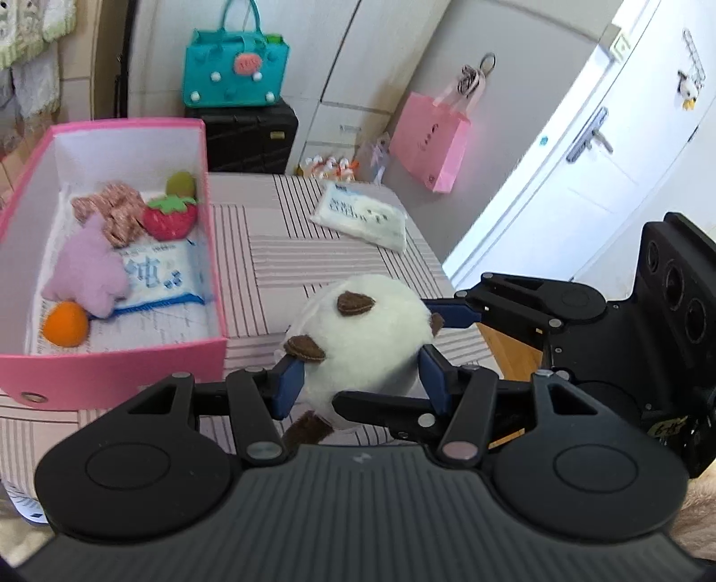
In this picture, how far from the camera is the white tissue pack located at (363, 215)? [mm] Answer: 477 millimeters
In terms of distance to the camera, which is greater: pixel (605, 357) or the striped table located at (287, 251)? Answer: the striped table located at (287, 251)
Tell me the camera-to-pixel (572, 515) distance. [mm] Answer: 35 millimeters
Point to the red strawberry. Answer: (170, 217)
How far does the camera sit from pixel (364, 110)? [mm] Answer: 1235 millimeters
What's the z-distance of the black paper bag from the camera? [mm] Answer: not visible
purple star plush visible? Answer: yep
